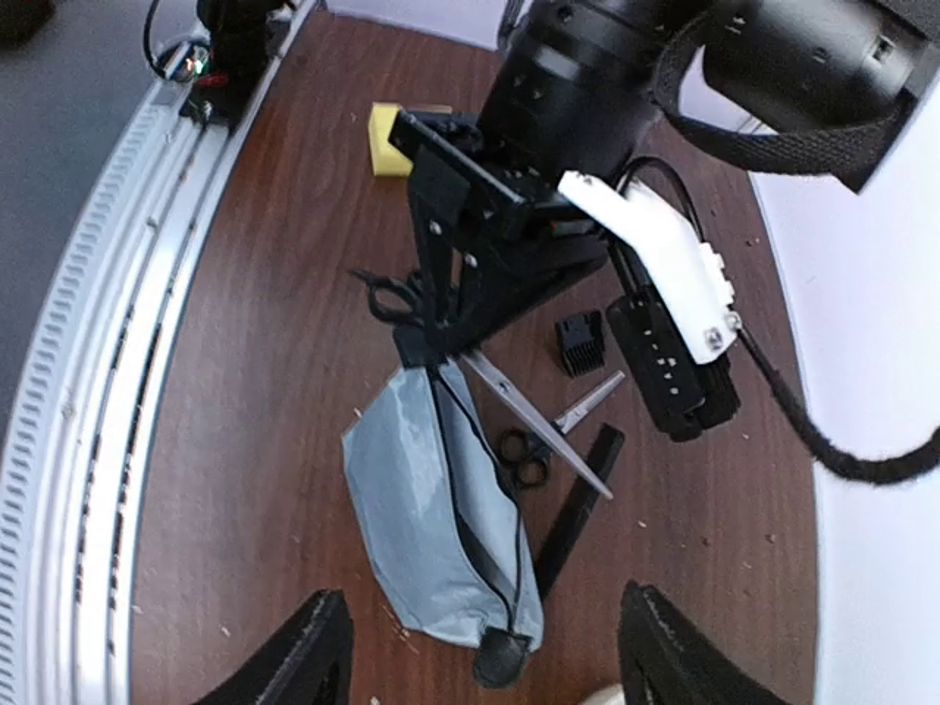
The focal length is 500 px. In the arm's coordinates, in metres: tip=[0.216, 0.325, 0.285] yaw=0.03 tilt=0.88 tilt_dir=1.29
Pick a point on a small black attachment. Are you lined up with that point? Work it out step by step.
Small black attachment: pixel (579, 334)
Going straight down, the gripper lands at: (353, 570)
Gap right in the picture ≈ 0.187 m
Gap up in the picture ≈ 0.205 m
Picture right, in the arm's axes = (cos(yaw), sin(yaw)) = (cos(0.03), sin(0.03)) = (1.000, 0.030)
Picture up, in the arm's axes = (-sin(yaw), cos(yaw)) = (-0.030, 1.000)
Move = gap right × picture right + gap up × picture up = 0.187 × (1.000, 0.030) + 0.205 × (-0.030, 1.000) = (0.181, 0.211) m
Target = tip + move = (0.216, 0.325) + (0.181, 0.211) = (0.397, 0.536) m
Distance to move = √(0.181² + 0.211²) = 0.278 m
Lined up (within 0.02 m)? 0.278 ≥ 0.02, so no
